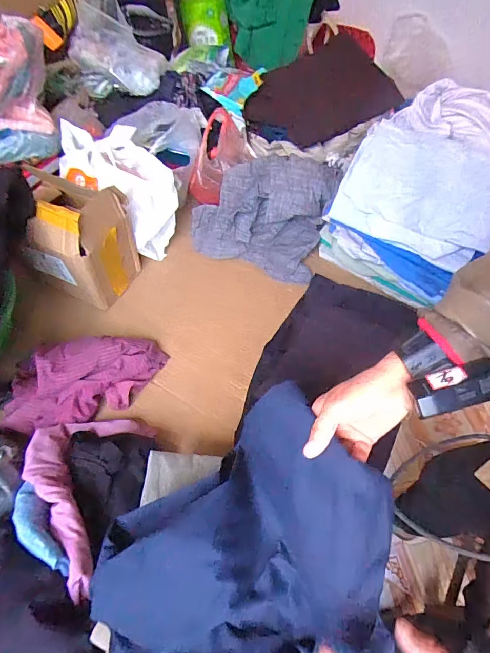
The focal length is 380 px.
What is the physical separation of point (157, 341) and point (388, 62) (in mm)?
2026

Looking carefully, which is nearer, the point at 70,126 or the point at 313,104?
the point at 70,126

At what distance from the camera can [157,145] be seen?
0.830 meters

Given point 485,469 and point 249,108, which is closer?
point 485,469

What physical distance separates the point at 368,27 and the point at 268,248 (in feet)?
5.043

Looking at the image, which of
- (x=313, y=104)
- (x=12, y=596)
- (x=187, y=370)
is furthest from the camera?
(x=313, y=104)

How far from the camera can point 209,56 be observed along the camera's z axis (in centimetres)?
119.3

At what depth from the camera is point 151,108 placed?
36.59 inches

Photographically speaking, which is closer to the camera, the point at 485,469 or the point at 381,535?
the point at 381,535

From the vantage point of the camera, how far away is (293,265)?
0.862m

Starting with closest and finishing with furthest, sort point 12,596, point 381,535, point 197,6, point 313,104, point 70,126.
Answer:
point 381,535 < point 12,596 < point 70,126 < point 313,104 < point 197,6

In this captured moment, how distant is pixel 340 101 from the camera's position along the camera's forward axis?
1077 millimetres

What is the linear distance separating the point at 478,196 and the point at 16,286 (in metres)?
0.882

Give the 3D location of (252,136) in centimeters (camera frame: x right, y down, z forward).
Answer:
(2.0, -49.0, 98.1)

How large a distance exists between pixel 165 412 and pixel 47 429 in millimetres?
189

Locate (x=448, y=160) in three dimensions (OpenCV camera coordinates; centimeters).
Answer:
(39.3, -32.0, 73.5)

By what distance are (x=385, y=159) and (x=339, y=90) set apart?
43.0cm

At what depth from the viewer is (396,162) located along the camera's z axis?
740mm

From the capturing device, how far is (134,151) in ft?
2.604

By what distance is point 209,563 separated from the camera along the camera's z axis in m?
0.385

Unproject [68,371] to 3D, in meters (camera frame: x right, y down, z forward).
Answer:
(-0.300, 0.076, 0.647)

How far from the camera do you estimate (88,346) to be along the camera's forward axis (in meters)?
0.674

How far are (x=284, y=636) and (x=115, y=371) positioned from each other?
1.522 feet
